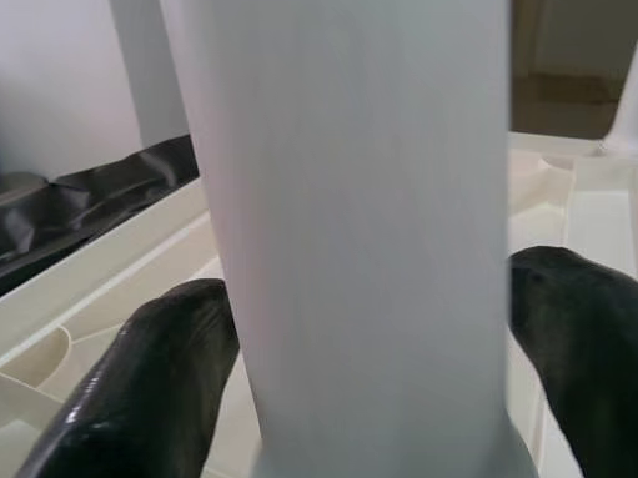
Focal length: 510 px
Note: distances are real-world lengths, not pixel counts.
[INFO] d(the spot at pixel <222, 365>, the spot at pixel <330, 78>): 5.1 cm
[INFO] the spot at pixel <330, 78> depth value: 5.4 cm
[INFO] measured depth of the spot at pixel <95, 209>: 44.6 cm
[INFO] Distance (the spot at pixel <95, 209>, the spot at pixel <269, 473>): 41.5 cm
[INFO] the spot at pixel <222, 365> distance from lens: 8.4 cm
